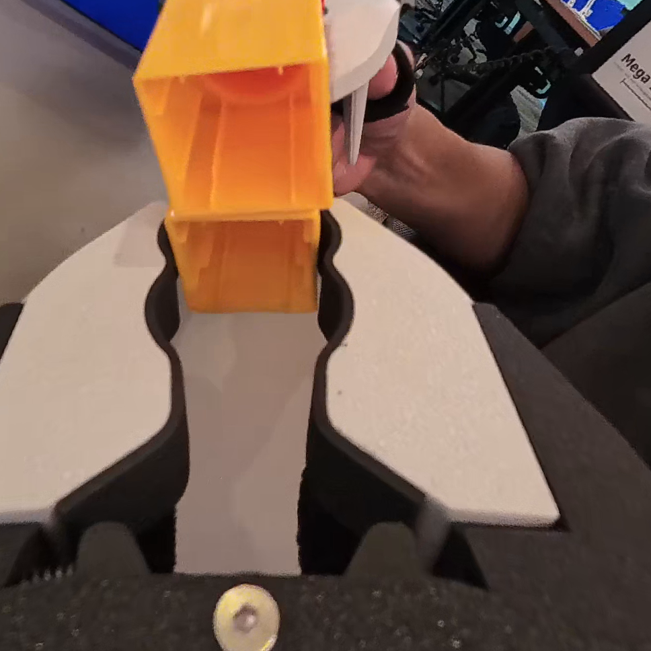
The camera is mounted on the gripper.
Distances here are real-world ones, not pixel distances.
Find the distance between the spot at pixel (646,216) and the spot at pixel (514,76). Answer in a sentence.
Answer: The segment joining the spot at pixel (646,216) and the spot at pixel (514,76) has a length of 111.4 in.
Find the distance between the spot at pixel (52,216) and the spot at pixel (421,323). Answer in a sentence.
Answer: The segment joining the spot at pixel (52,216) and the spot at pixel (421,323) has a length of 7.9 in.
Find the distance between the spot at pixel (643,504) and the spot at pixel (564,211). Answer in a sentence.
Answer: The segment joining the spot at pixel (643,504) and the spot at pixel (564,211) has a length of 15.0 in.
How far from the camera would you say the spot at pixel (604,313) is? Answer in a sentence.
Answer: The distance between the lens and the spot at pixel (604,313) is 16.1 in.
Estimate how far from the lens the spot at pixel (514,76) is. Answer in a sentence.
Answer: The spot at pixel (514,76) sits 110.9 in from the camera.
